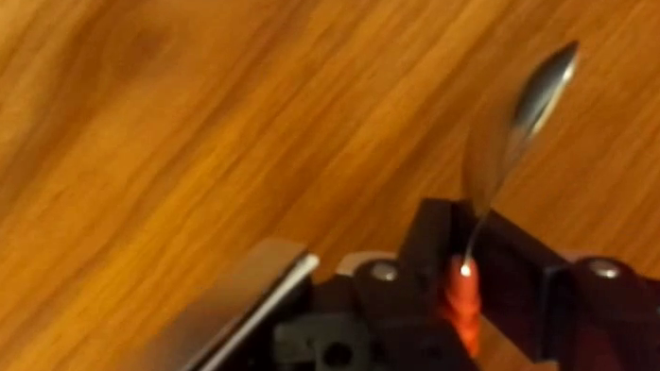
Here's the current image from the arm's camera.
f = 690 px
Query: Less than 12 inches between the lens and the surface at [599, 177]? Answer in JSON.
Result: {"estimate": true}
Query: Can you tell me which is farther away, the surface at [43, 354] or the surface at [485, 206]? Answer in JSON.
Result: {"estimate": "surface at [43, 354]"}
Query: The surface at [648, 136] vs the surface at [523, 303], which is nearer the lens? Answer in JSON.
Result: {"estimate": "surface at [523, 303]"}
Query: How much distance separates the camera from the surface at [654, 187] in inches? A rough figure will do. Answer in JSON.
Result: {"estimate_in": 8}
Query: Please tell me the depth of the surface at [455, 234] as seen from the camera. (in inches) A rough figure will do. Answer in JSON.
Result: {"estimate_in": 6}
